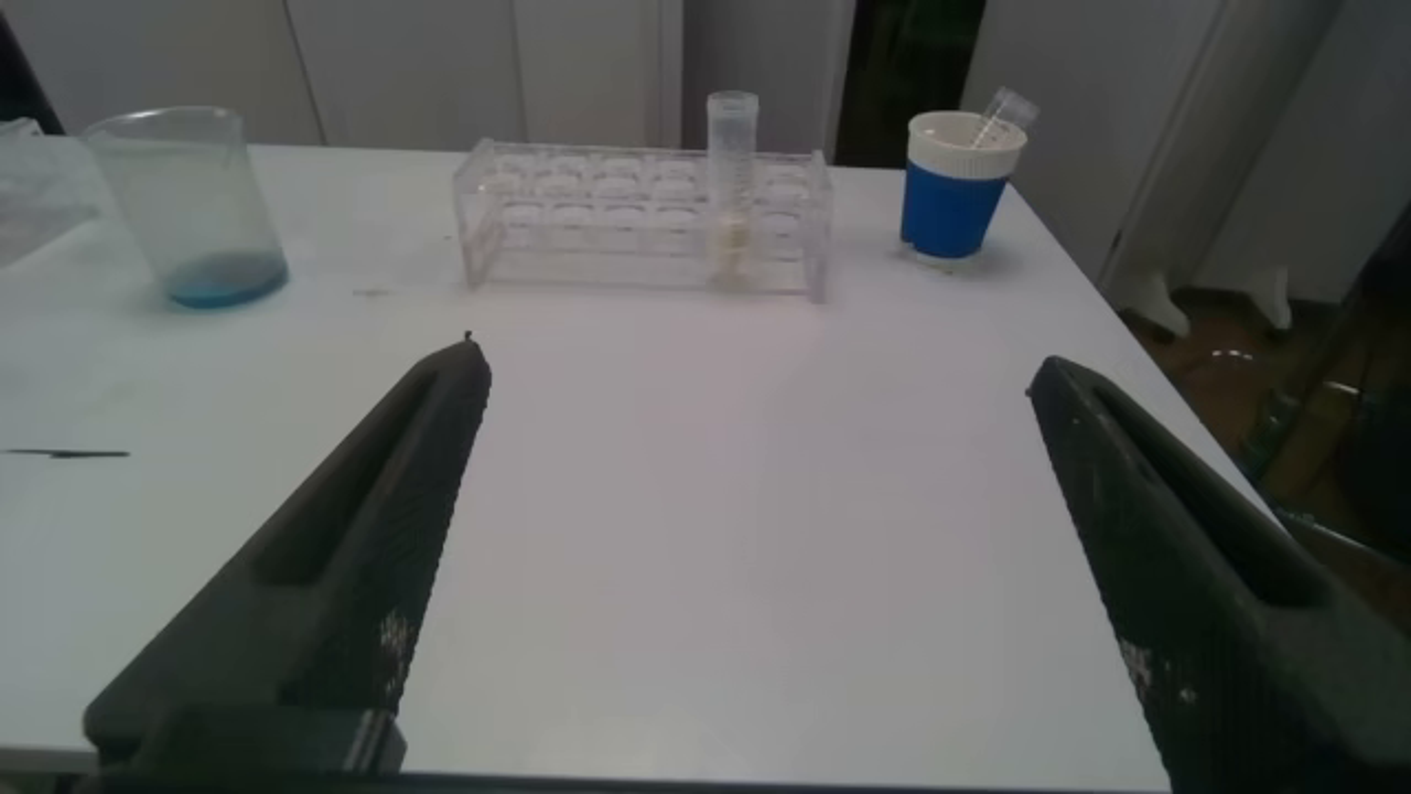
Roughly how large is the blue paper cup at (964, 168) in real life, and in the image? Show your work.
Actual size ≈ 10.1 cm
Opposite edges: (958, 257), (969, 114)
Apparent size = √((969 - 958)² + (257 - 114)²) = 143 px
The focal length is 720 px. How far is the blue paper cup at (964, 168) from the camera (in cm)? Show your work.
Depth = focal length × actual size / apparent size = 720 × 10.1 / 143 = 50.9 cm
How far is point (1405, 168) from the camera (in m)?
1.580
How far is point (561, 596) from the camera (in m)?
0.296
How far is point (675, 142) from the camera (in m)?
1.131
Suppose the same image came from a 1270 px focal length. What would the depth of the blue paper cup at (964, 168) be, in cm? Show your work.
Depth = focal length × actual size / apparent size = 1270 × 10.1 / 143 = 89.7 cm
